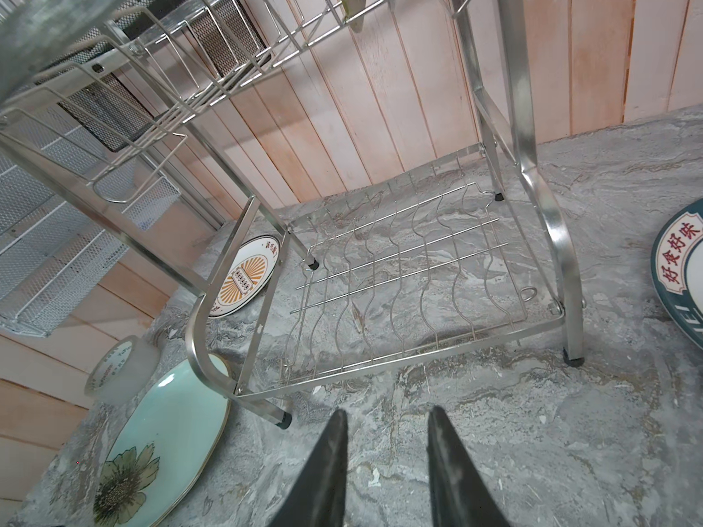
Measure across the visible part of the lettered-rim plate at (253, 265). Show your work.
True size ≈ 16.3 cm
Opposite edges: (231, 313), (267, 235)
Size in the image = √((267 - 231)² + (313 - 235)²) = 86 px
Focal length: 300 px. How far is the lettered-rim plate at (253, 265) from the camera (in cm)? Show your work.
Distance = focal length × true size / size in the image = 300 × 16.3 / 86 = 56.9 cm
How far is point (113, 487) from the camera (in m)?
0.377
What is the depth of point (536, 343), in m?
0.288
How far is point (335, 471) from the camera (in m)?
0.068
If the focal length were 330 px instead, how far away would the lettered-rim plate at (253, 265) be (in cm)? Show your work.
Distance = focal length × true size / size in the image = 330 × 16.3 / 86 = 62.5 cm
